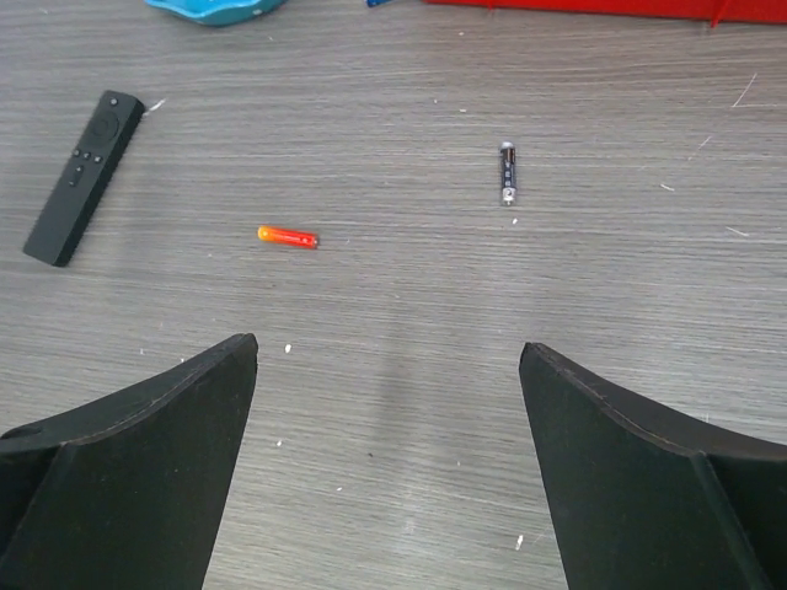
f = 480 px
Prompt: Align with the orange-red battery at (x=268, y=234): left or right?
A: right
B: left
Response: B

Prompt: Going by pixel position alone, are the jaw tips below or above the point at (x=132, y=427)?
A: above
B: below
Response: A

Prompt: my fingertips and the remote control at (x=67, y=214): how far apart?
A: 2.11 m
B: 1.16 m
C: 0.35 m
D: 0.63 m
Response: C

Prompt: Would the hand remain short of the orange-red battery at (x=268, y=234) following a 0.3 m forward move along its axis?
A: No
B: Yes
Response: A

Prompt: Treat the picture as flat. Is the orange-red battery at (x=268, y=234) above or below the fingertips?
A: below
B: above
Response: B

